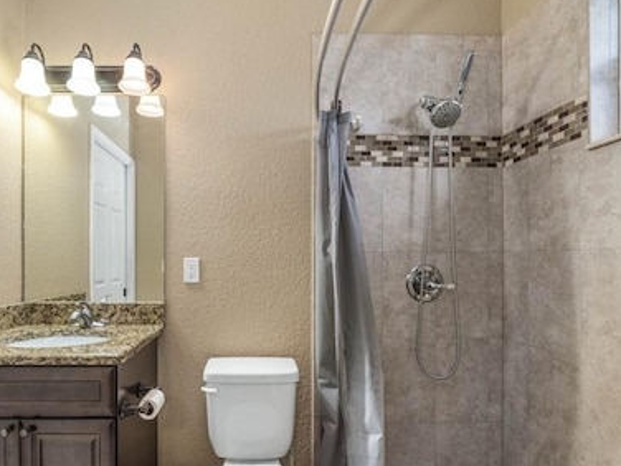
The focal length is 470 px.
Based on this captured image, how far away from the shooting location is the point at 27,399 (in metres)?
1.38

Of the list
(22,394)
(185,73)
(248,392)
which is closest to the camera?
(22,394)

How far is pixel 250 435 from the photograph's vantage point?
179 cm

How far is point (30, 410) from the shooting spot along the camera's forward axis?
1383 millimetres

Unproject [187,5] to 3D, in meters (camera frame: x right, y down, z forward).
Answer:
(-0.57, -1.03, 2.14)

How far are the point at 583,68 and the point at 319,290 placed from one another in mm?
1200

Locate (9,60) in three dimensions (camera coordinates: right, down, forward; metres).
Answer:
(-1.31, -0.75, 1.95)

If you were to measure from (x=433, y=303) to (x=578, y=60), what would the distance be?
1.07 meters

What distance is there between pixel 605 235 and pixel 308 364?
4.02 ft

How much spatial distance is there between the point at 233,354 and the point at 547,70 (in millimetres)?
1723

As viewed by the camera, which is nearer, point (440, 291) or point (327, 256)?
point (327, 256)

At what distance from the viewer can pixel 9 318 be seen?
6.14ft

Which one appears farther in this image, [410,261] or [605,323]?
[410,261]

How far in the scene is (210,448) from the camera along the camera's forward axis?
2.07 metres

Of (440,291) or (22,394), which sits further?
(440,291)

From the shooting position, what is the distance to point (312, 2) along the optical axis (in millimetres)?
2209

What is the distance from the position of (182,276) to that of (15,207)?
799 mm

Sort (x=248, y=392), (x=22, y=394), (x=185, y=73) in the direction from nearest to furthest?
(x=22, y=394), (x=248, y=392), (x=185, y=73)

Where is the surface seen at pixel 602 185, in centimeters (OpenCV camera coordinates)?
(93, -15, 166)

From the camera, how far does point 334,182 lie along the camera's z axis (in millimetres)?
1841

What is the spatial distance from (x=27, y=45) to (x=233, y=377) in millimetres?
1757

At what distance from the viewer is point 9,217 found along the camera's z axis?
191 cm

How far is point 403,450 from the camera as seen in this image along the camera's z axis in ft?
7.02
